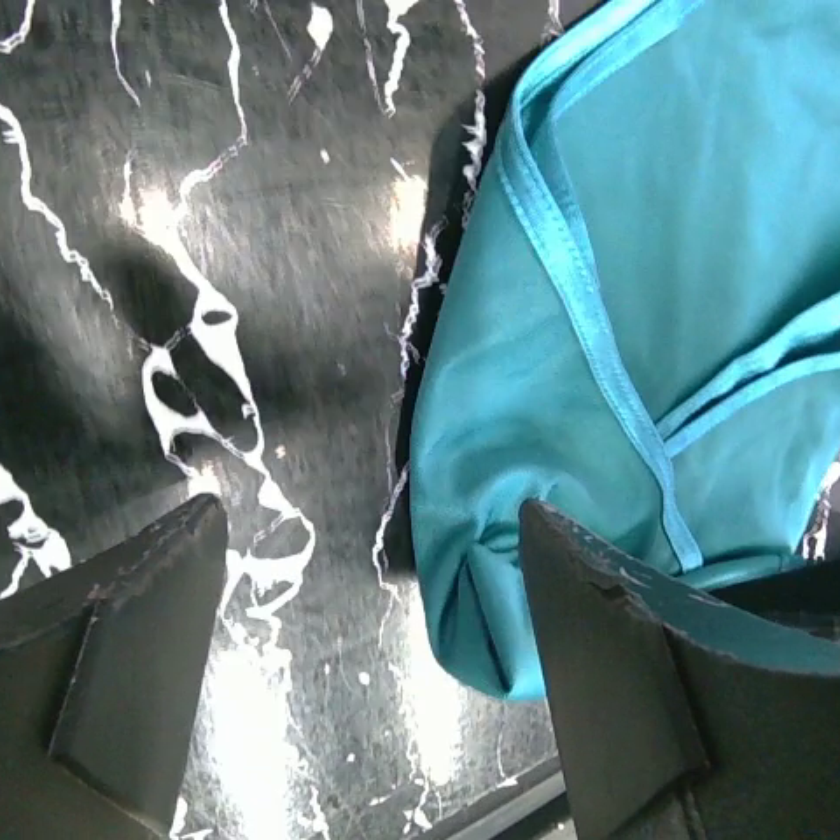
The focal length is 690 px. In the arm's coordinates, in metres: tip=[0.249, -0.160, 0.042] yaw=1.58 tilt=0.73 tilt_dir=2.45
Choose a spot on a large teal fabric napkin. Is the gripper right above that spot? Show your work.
Large teal fabric napkin: at (688, 284)
Going straight down, the gripper lands at: (312, 463)
Gap right in the picture ≈ 0.137 m
Gap up in the picture ≈ 0.040 m
Picture right, in the arm's axes = (cos(yaw), sin(yaw)) = (cos(1.58), sin(1.58)) = (-0.009, 1.000)
Picture up, in the arm's axes = (-sin(yaw), cos(yaw)) = (-1.000, -0.009)
Move = gap right × picture right + gap up × picture up = 0.137 × (-0.009, 1.000) + 0.040 × (-1.000, -0.009) = (-0.041, 0.137) m
Target = tip + move = (0.249, -0.160) + (-0.041, 0.137) = (0.208, -0.023) m
Distance to move = √((-0.041)² + 0.137²) = 0.143 m
Lined up (within 0.02 m)? 0.143 ≥ 0.02, so no
